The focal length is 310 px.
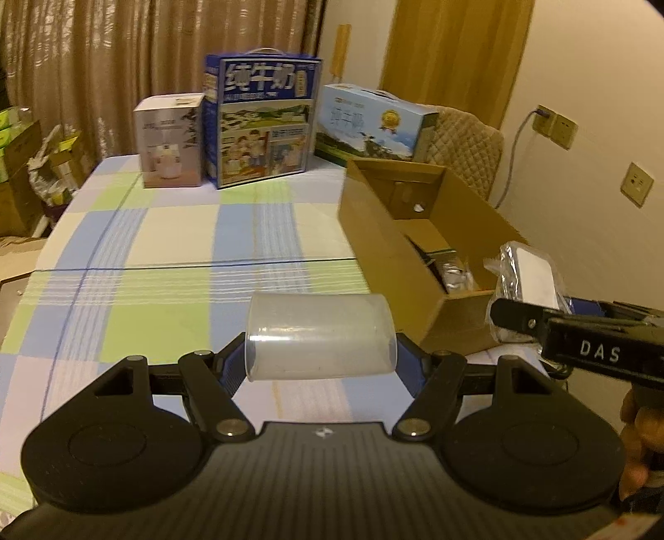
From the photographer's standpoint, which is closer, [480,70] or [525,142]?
[480,70]

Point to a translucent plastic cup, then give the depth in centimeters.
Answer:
[318,337], 12.9 centimeters

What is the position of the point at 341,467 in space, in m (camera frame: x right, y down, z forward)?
(0.003, 0.038, 0.049)

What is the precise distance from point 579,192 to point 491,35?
1.781 feet

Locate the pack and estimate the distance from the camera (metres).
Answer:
[531, 278], 0.194 metres

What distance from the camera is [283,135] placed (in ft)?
2.010

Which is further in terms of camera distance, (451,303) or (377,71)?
(377,71)

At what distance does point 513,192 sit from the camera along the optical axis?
0.897m

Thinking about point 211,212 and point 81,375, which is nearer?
point 81,375

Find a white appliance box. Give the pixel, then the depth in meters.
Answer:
(170, 141), 0.519 meters

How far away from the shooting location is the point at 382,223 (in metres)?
0.389

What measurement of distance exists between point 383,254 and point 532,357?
0.934 ft

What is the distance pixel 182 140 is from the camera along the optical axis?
52.4 cm

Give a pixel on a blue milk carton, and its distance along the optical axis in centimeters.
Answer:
(262, 121), 56.1 centimeters

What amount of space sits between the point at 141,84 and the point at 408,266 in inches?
59.83

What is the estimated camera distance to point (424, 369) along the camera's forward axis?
0.101m

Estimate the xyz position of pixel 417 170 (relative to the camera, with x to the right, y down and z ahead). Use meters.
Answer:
(0.173, -0.173, 0.542)

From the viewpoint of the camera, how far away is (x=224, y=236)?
1.631 ft

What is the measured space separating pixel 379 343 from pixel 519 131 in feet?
3.285

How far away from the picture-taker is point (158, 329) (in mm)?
341

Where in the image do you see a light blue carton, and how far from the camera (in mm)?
(374,123), 661 mm

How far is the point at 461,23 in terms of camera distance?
2.064 ft

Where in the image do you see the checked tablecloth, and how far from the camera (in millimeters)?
(174, 249), 452 millimeters
